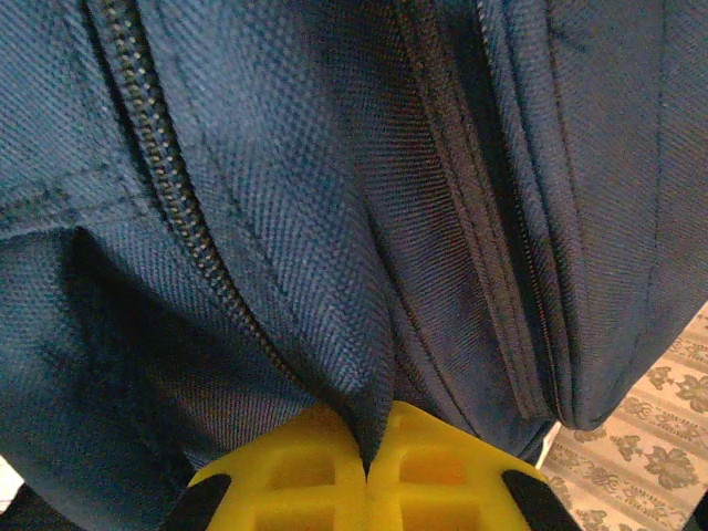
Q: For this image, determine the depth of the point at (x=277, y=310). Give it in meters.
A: 0.069 meters
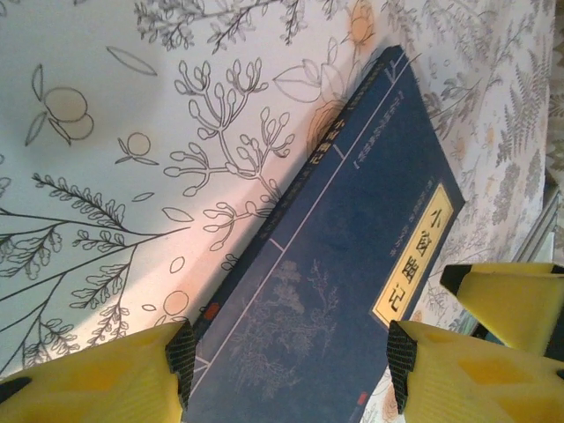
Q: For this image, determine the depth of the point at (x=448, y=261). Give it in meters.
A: 0.272 meters
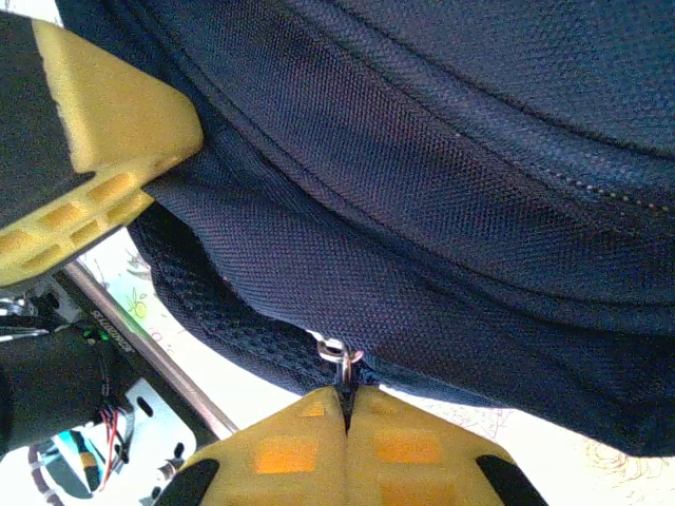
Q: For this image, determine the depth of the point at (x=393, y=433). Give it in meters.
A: 0.071 meters
